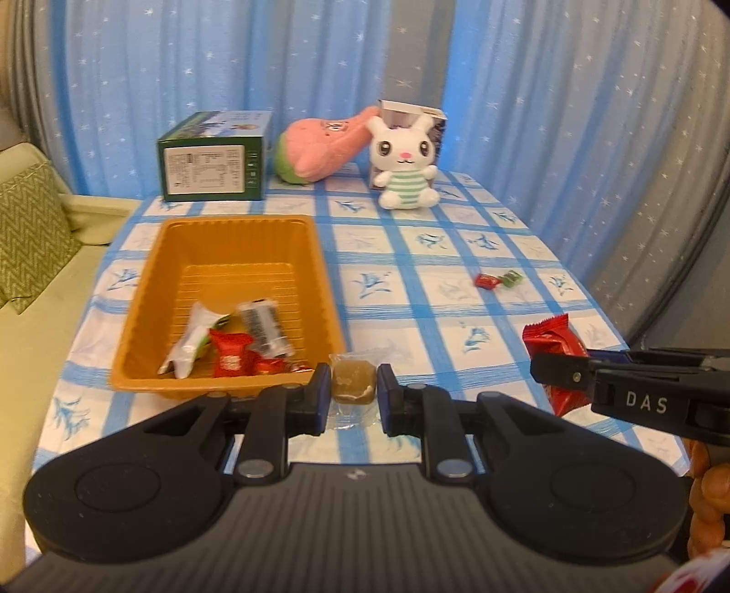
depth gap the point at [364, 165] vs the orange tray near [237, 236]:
37.4 centimeters
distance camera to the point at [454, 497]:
5.1 centimeters
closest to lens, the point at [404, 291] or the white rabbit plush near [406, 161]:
the point at [404, 291]
